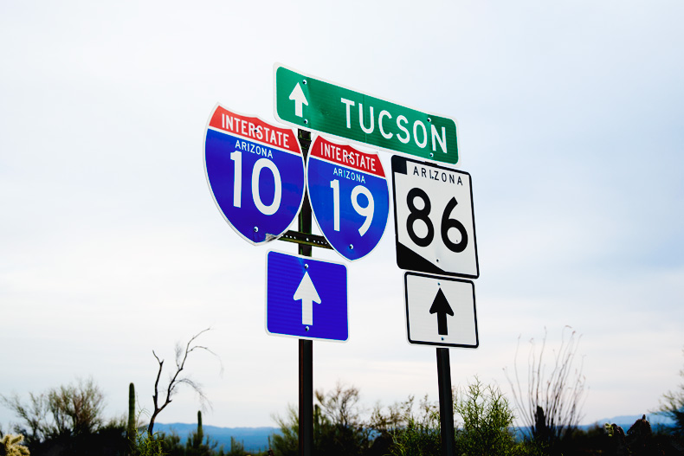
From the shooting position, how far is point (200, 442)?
26.6m

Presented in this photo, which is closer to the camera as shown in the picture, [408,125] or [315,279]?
[315,279]

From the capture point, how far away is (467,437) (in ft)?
31.7

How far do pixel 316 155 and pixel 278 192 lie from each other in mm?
611

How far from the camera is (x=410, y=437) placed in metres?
10.5

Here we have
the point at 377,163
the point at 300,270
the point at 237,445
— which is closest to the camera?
the point at 300,270

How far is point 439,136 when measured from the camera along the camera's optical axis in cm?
688

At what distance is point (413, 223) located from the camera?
6.03m

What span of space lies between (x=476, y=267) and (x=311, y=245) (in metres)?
1.61

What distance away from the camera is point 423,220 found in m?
6.12

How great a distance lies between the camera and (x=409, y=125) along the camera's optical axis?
6.75 metres

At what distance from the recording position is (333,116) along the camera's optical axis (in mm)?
6309

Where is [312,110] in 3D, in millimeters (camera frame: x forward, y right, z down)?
(6191, -271, -1101)

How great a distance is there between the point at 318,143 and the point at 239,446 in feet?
83.8

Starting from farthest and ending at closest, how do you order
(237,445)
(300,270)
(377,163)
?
(237,445)
(377,163)
(300,270)

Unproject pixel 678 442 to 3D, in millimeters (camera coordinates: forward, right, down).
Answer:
(8961, 4551, 2905)

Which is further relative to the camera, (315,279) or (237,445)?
(237,445)

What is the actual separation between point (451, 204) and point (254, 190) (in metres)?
1.94

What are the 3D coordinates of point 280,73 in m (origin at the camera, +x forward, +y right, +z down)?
(5.97, -0.55, -1.39)

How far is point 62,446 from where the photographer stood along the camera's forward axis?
98.2 ft

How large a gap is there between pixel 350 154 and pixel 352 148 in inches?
2.9

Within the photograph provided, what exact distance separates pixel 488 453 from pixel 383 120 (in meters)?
5.32
